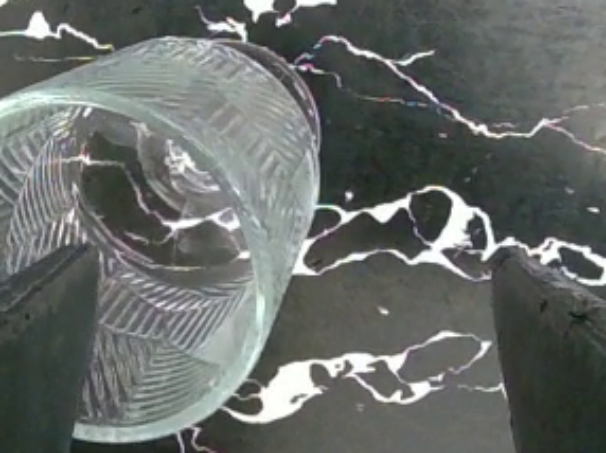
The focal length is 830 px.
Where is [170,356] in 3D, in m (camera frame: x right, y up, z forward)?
(-0.028, -0.027, 0.175)

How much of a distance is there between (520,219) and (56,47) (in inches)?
5.96

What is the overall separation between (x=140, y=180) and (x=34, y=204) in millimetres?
83

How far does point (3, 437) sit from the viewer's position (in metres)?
0.105

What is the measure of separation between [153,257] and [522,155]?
0.121 m

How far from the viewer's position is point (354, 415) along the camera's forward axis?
27.9 centimetres

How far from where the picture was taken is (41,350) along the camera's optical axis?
11.9 centimetres

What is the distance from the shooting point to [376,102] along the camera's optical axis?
24.3 cm

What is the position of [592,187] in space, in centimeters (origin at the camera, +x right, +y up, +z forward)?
(8.5, 1.2, 24.3)

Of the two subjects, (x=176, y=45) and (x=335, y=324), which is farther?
(x=335, y=324)

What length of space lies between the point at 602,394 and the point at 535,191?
0.154m

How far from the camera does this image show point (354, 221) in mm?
257

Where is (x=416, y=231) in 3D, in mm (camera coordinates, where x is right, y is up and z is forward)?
(35, -1, 255)

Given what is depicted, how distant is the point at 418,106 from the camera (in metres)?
0.242

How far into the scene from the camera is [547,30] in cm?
23.0

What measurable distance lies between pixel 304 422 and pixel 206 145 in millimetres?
165

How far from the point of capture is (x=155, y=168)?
261mm

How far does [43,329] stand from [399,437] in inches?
7.19

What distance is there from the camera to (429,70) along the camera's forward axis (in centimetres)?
23.8
